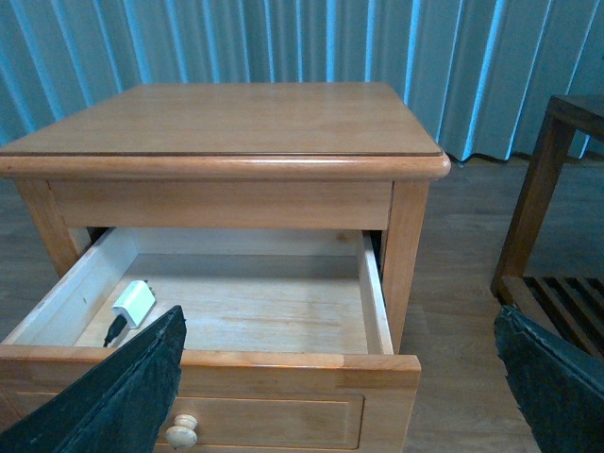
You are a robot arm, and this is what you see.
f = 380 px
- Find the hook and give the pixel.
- I'd need a view that shows the hook, and this one doesn't.
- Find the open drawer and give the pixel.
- (377, 300)
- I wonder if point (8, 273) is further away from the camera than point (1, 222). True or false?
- False.
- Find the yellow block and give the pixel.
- I'd need a view that shows the yellow block, and this one doesn't.
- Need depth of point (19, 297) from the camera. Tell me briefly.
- Its depth is about 36.4in.
